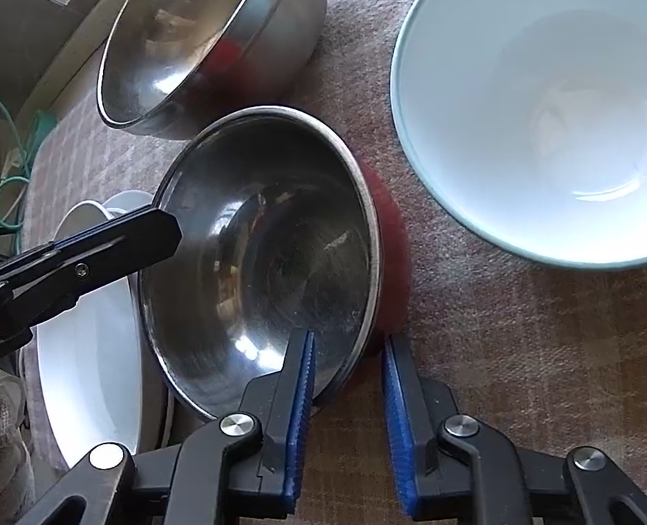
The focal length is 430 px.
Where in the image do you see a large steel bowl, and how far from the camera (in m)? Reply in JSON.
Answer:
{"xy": [209, 13], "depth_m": 0.212}

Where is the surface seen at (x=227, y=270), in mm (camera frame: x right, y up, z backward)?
(-41, -4, -181)

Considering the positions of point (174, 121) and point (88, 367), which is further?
point (88, 367)

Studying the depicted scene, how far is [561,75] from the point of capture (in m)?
0.115

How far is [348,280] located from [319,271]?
14mm

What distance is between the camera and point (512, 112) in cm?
12.2

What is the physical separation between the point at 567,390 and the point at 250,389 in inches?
4.24

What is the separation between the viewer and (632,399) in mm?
113

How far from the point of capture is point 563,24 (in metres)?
0.109

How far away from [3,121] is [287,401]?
901mm

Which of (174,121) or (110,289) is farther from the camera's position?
(110,289)

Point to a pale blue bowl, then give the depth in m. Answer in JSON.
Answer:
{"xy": [581, 90], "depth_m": 0.112}

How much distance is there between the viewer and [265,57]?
16.1 cm

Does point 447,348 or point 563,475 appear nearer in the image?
point 563,475

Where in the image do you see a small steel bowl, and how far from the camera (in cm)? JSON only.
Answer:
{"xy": [265, 254], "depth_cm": 17.8}

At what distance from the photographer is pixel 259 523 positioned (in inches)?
7.89

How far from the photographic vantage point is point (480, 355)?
14.6 centimetres

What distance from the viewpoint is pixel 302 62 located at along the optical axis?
0.185 m

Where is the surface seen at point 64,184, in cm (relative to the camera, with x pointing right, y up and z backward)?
(-28.8, 8.2, -40.5)

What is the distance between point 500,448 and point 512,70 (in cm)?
11.4
